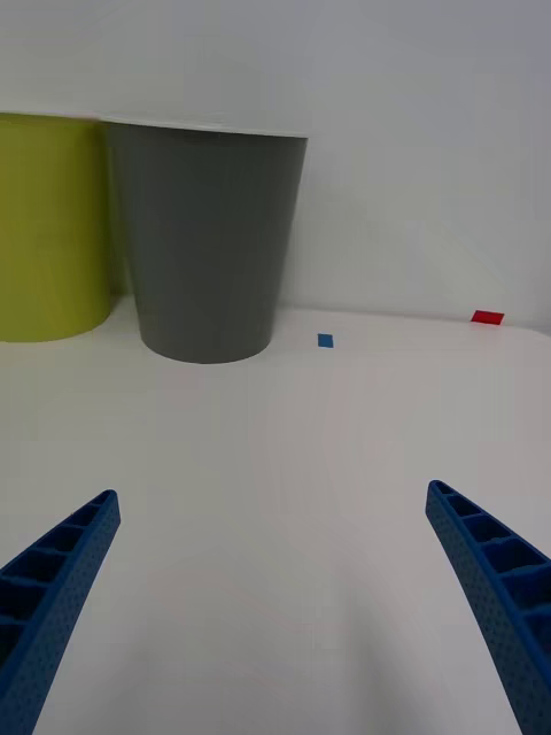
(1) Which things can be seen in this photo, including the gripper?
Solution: Gray bin, yellow-green bin, blue square, red piece, blue gripper fingers
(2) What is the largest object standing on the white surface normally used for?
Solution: It is normally used for holding things put inside it.
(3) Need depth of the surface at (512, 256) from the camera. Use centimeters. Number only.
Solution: 62.3
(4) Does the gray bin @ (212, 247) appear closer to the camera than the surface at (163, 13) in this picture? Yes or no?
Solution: Yes.
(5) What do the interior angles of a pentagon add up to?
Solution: 540 degrees
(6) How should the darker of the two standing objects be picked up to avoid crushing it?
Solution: Grip its sides gently
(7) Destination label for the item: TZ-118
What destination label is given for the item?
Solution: The destination label is TZ-118.
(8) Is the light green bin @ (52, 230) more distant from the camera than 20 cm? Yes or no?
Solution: Yes.
